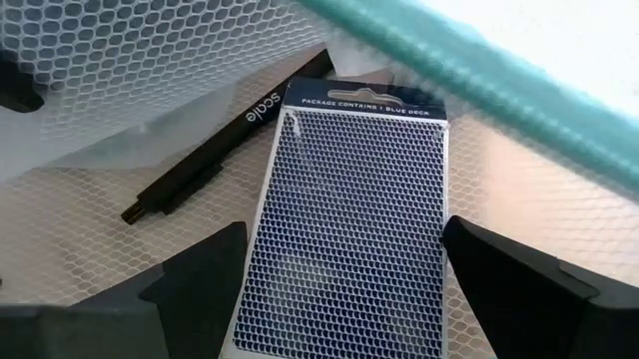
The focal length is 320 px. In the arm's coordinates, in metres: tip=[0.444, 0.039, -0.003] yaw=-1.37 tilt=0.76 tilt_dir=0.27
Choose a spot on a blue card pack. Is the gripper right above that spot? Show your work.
Blue card pack: at (343, 219)
Where the gripper would land: (350, 237)
Error right in the image ≈ -0.002 m
Error up in the image ≈ 0.006 m
Image right, in the arm's axes = (cos(yaw), sin(yaw)) = (cos(-1.37), sin(-1.37)) = (0.199, -0.980)
Image up, in the arm's axes = (-sin(yaw), cos(yaw)) = (0.980, 0.199)
Move = error right × image right + error up × image up = -0.002 × (0.199, -0.980) + 0.006 × (0.980, 0.199) = (0.005, 0.003) m
Goal = tip + move = (0.444, 0.039) + (0.005, 0.003) = (0.449, 0.042) m
Distance to move = √(0.005² + 0.003²) = 0.006 m
Lined up (within 0.02 m)? 0.006 < 0.02, so yes
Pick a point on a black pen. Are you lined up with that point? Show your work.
Black pen: at (216, 150)
Where the gripper would land: (350, 237)
Error right in the image ≈ -0.055 m
Error up in the image ≈ 0.038 m
Image right, in the arm's axes = (cos(yaw), sin(yaw)) = (cos(-1.37), sin(-1.37)) = (0.199, -0.980)
Image up, in the arm's axes = (-sin(yaw), cos(yaw)) = (0.980, 0.199)
Move = error right × image right + error up × image up = -0.055 × (0.199, -0.980) + 0.038 × (0.980, 0.199) = (0.026, 0.061) m
Goal = tip + move = (0.444, 0.039) + (0.026, 0.061) = (0.470, 0.100) m
Distance to move = √(0.026² + 0.061²) = 0.066 m
Lined up (within 0.02 m)? 0.066 ≥ 0.02, so no
